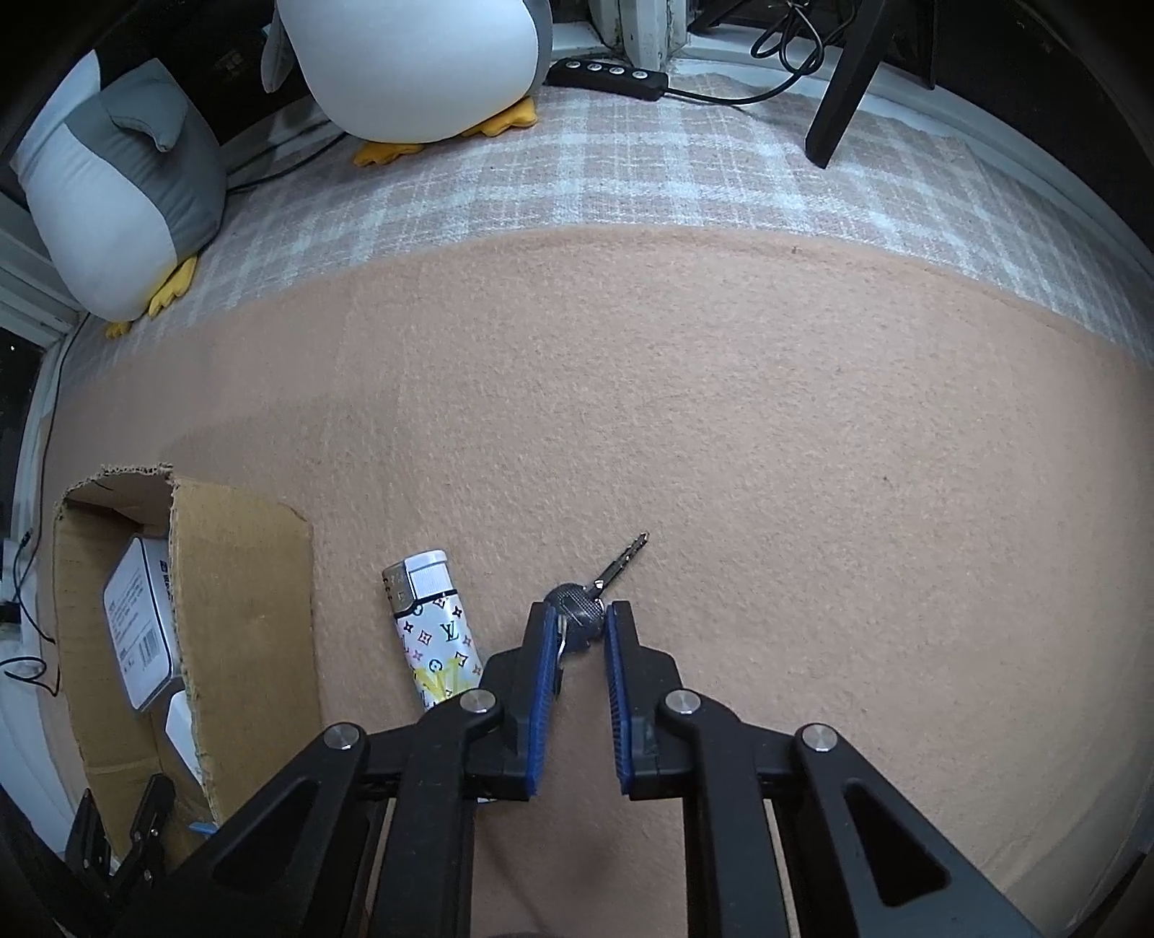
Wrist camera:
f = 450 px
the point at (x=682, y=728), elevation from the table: 5.3 cm
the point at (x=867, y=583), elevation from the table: 0.0 cm
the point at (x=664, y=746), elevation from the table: 5.4 cm
